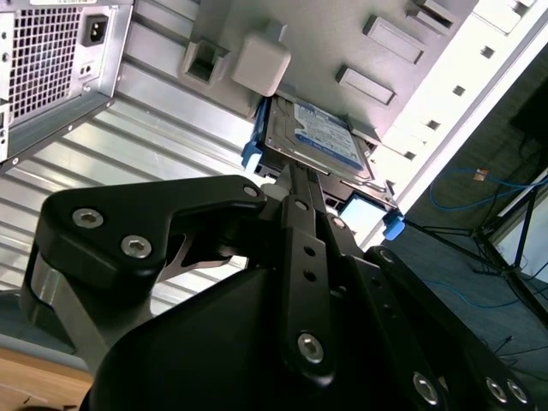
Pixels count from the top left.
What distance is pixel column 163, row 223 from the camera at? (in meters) 0.084m
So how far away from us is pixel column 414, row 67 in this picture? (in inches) 12.5in
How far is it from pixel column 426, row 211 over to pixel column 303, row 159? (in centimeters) 129.2cm
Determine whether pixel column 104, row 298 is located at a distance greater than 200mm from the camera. no
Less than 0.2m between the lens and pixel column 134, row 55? no
